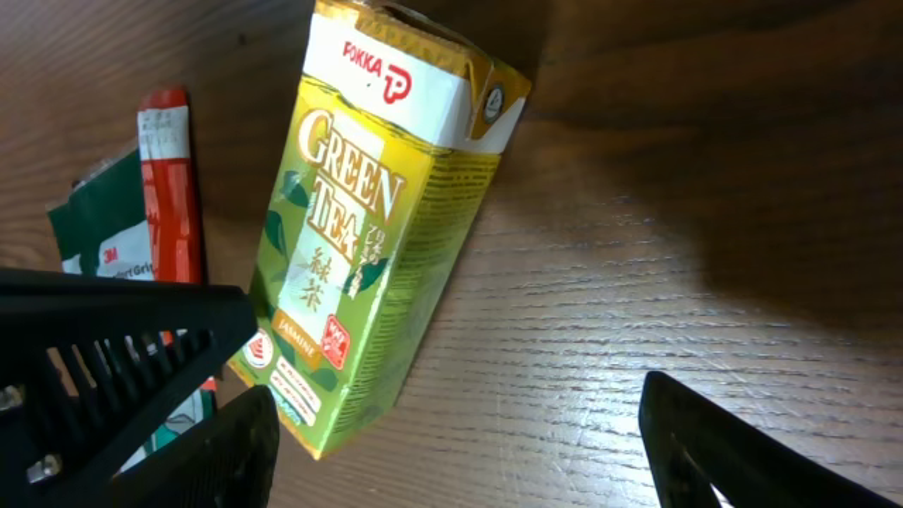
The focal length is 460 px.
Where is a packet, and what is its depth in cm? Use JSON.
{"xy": [409, 106], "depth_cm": 11.0}
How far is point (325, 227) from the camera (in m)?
0.138
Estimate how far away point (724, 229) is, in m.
0.113
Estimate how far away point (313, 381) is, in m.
0.147
